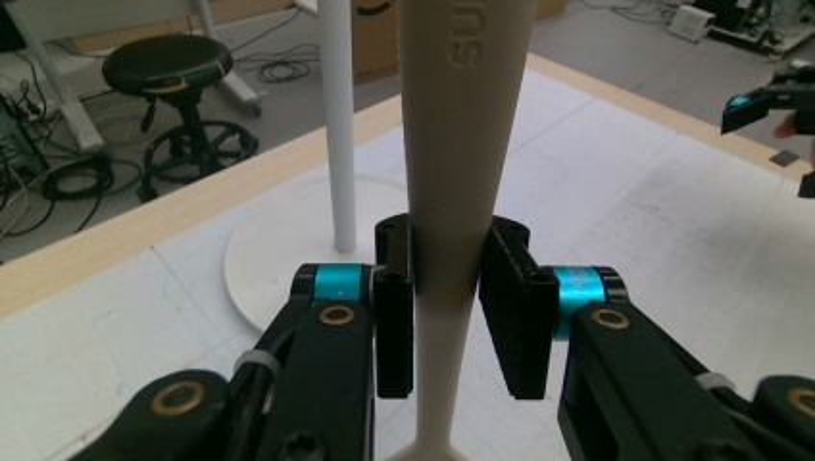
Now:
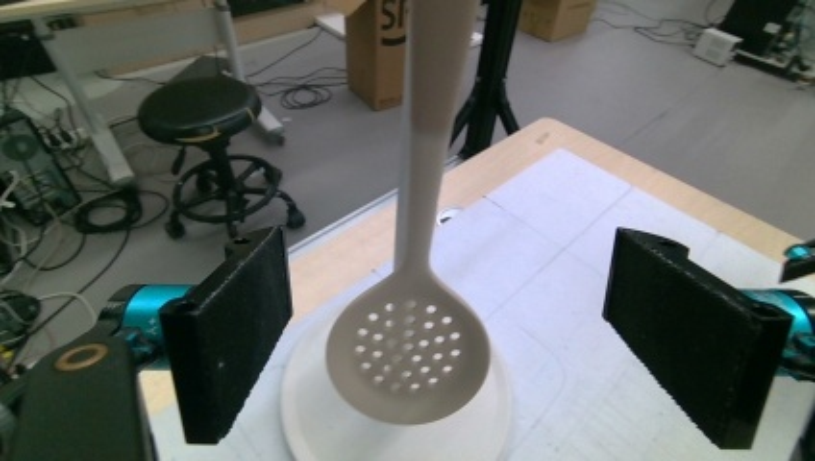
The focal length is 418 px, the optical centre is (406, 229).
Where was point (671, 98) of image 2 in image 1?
[648, 71]
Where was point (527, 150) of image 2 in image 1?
hidden
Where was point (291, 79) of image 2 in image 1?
[268, 55]
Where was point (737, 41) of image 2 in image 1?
[710, 17]
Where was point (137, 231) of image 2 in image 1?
[108, 197]
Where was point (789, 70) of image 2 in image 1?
[760, 44]
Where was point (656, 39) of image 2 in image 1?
[633, 18]
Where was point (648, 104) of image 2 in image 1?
[625, 77]
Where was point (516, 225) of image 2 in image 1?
hidden
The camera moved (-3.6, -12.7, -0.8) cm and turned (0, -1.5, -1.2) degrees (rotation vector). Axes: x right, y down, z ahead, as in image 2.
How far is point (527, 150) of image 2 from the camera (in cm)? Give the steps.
Match in image 1: hidden, so can't triangulate
Estimated depth ≈ 70.0 cm
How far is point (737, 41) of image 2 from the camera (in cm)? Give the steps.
Match in image 1: (710, 17)
Lens distortion: small
Without the rotation = (710, 17) rotated by (0, 1.5, 1.2) degrees = (732, 19)
Disparity in y = 19 - 41 = -22 px
Pixels from centre = 19 - 229 = -210 px
Depth = (focal length × move down - pixels from centre × move ahead) / disparity = (418 × (-12.7) - (-210) × (-0.8)) / (-22) = (-5308.6 - 168) / (-22) = -5476.6 / (-22) = 248.9 cm
